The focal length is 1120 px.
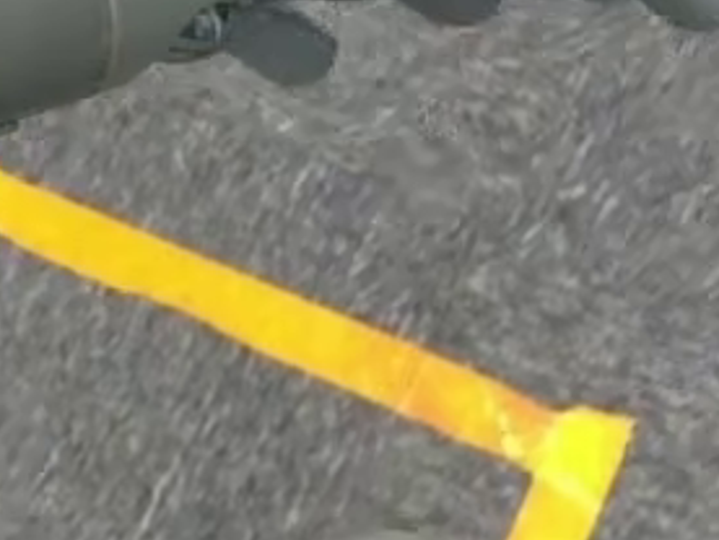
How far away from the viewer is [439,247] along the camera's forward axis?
0.395 metres

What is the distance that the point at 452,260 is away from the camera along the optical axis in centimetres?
39.3

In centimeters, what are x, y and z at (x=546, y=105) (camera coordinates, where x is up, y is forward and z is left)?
(5.9, 39.8, -6.8)

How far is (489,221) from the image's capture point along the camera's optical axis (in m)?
0.393

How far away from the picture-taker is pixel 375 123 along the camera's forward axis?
410mm

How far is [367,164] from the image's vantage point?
40.8cm

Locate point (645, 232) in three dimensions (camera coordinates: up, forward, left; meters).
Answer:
(0.013, 0.380, -0.099)

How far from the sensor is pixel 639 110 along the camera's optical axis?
1.282 ft

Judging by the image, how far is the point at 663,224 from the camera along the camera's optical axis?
37.9 cm

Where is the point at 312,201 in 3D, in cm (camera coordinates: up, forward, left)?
(2.5, 41.0, 1.6)

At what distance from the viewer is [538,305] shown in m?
0.382

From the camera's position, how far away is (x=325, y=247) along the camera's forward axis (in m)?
0.405
